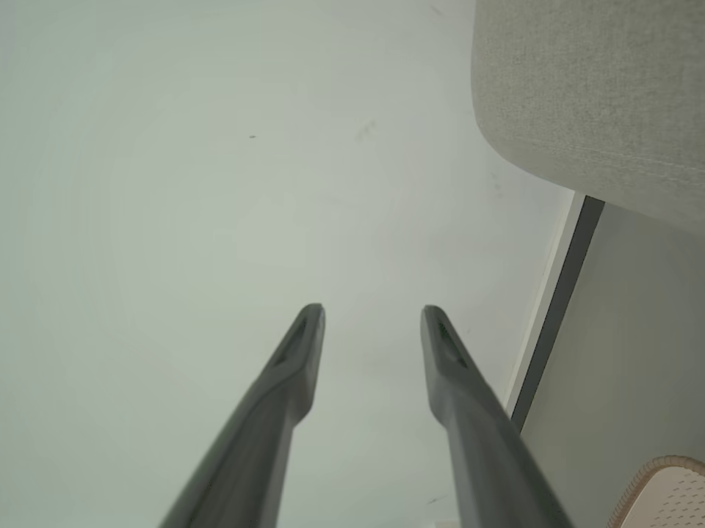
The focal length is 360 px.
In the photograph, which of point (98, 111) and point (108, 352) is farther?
point (108, 352)

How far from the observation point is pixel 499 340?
0.670 metres

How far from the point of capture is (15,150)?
1.607 ft

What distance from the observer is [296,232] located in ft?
1.849

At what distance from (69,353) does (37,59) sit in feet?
1.407

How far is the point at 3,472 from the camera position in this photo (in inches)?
25.68

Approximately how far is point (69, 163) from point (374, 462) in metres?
0.730

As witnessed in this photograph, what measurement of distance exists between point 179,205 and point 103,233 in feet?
0.388

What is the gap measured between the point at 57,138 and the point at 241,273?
299 millimetres

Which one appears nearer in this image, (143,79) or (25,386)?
(143,79)

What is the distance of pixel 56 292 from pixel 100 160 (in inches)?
8.60

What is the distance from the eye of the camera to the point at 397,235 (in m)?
0.582

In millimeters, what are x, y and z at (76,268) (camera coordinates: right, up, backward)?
(-408, -7, -549)

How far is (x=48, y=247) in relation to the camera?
535 millimetres

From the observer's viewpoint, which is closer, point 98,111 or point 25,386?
point 98,111

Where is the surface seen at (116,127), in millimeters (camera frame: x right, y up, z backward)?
(-316, 183, -492)

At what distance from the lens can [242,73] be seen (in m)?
0.485

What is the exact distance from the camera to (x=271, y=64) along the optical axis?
48.2 centimetres

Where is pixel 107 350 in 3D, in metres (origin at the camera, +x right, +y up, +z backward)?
(-0.394, -0.140, -0.598)

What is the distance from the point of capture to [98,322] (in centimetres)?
57.9

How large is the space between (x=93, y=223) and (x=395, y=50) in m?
0.487
